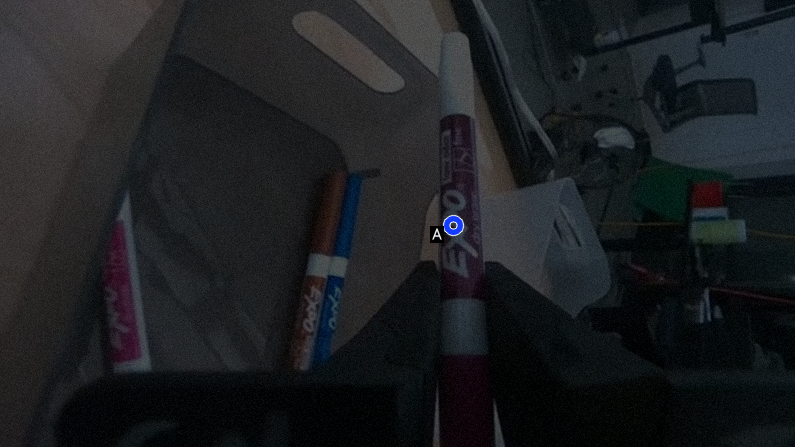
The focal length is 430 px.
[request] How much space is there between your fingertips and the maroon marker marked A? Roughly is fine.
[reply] 2 cm
